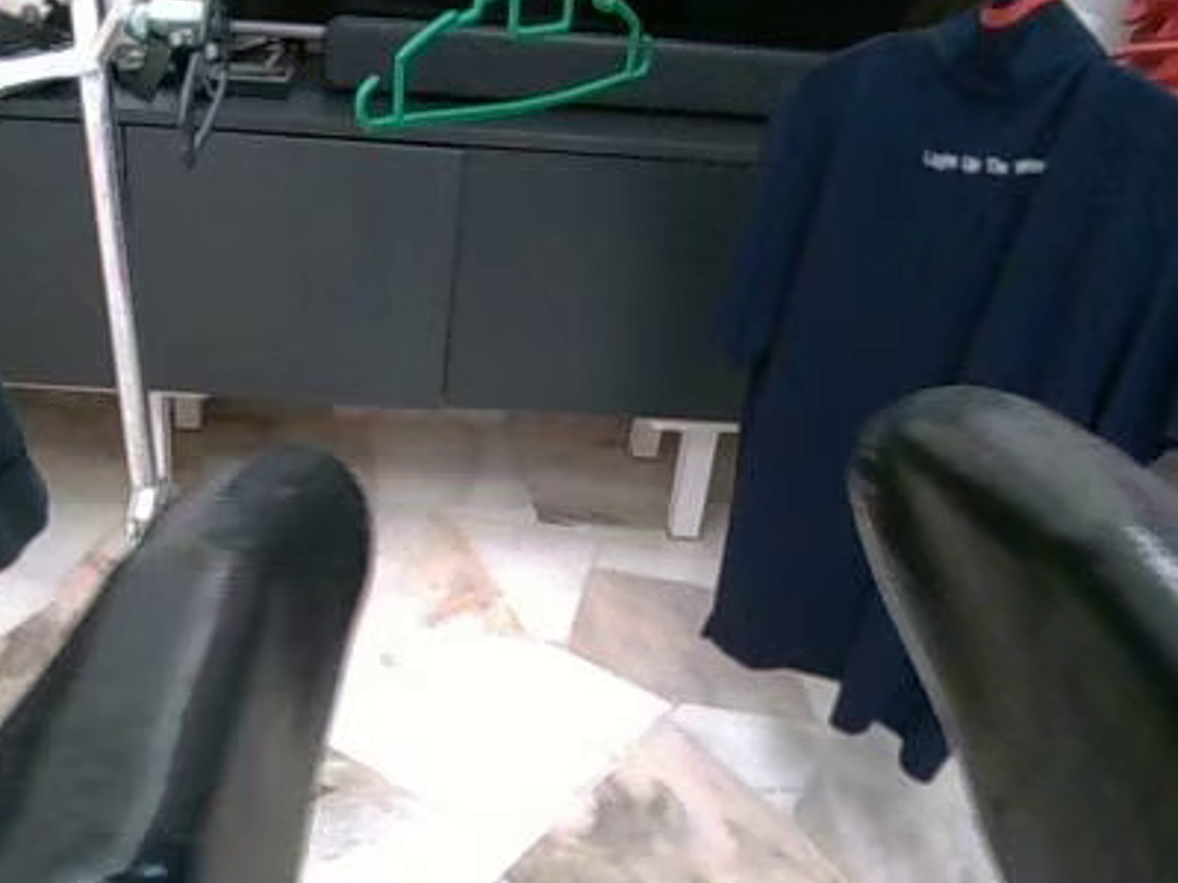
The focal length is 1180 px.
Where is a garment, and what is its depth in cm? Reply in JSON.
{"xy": [993, 210], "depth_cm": 87.1}
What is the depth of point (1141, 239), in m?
0.81
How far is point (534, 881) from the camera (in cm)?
106.3
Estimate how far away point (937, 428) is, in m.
0.09
